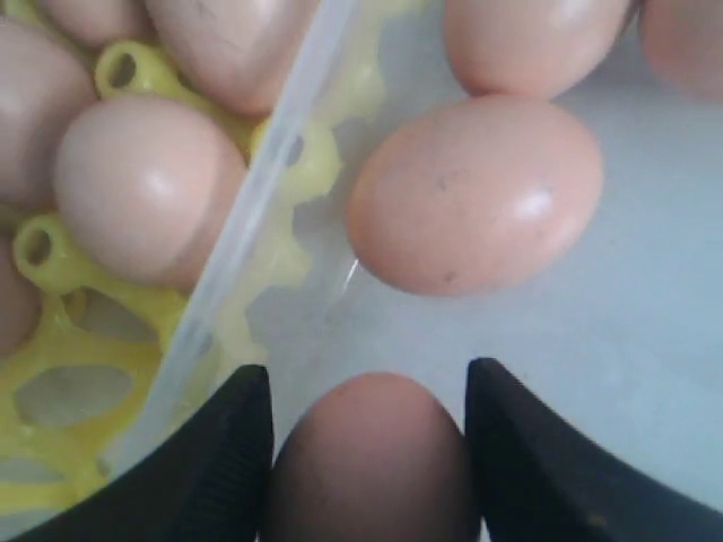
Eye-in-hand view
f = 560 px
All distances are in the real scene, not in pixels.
Going straight from the spot at pixel (254, 233) to the spot at pixel (410, 232) covers 3.6 centimeters.
The range from the camera to the spot at pixel (131, 43) is 13.4 centimeters.
Looking through the camera, the spot at pixel (147, 464) is about 8.0 centimeters away.
